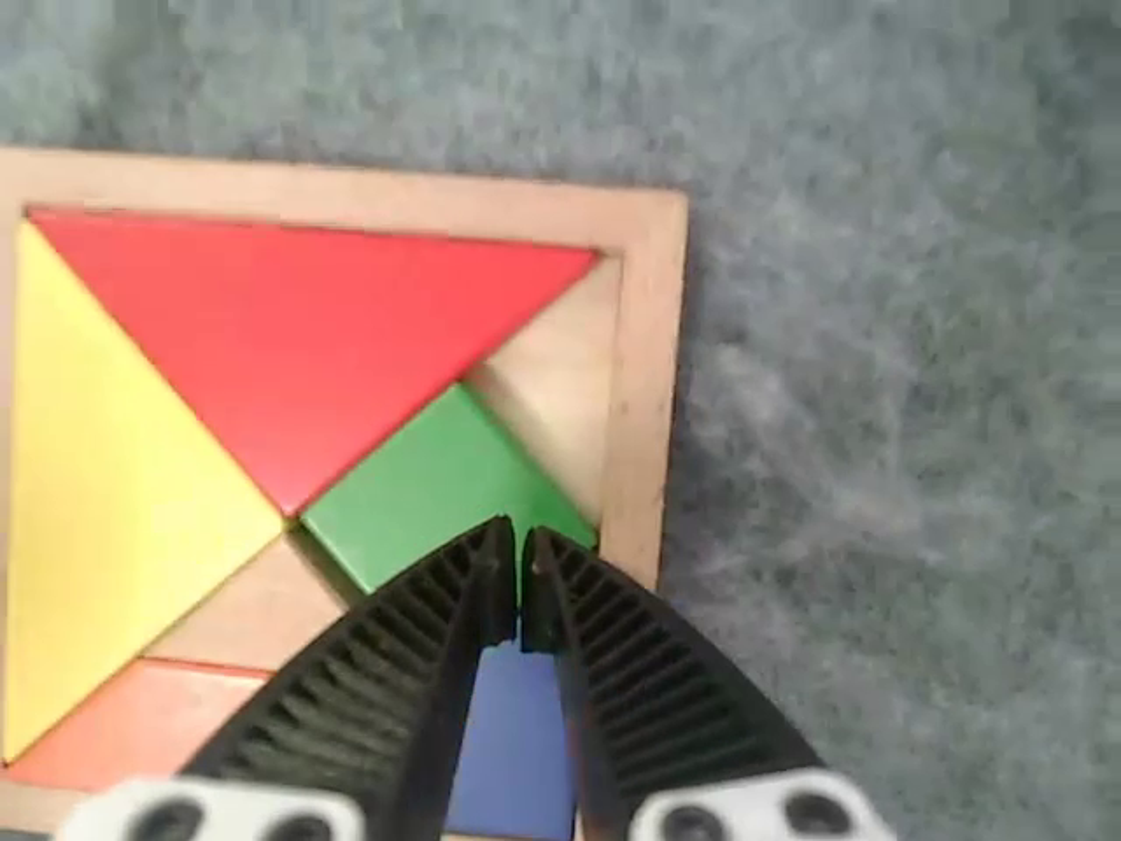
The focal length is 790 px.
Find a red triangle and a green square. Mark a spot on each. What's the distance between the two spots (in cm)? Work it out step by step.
Red triangle: at (298, 333), depth ≈ 13.7 cm
Green square: at (449, 487), depth ≈ 13.7 cm
Gap across the image ≈ 3.7 cm
Depth gap = 13.7 − 13.7 = 0.0 cm
Distance = √(gap across the image² + depth gap²) = √(3.7² + 0.0²) = 3.7 cm
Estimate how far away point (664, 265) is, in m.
0.130
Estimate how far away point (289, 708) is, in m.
0.087
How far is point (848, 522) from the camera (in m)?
0.135
